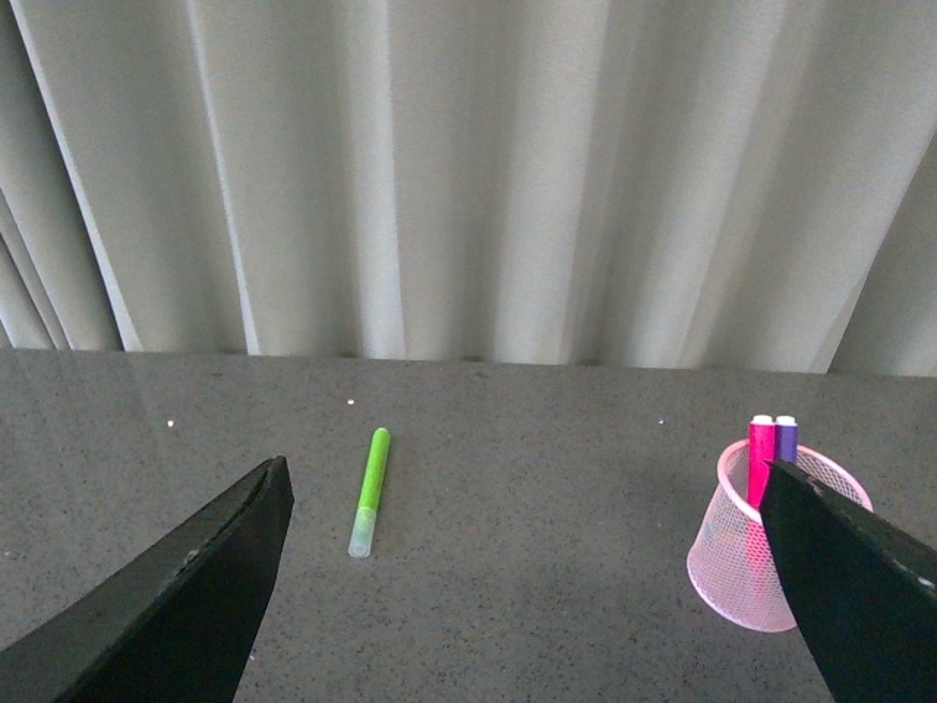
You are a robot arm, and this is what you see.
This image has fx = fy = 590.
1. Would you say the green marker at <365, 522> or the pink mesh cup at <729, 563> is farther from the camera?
The green marker
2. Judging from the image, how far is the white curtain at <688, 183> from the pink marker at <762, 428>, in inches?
About 11.5 in
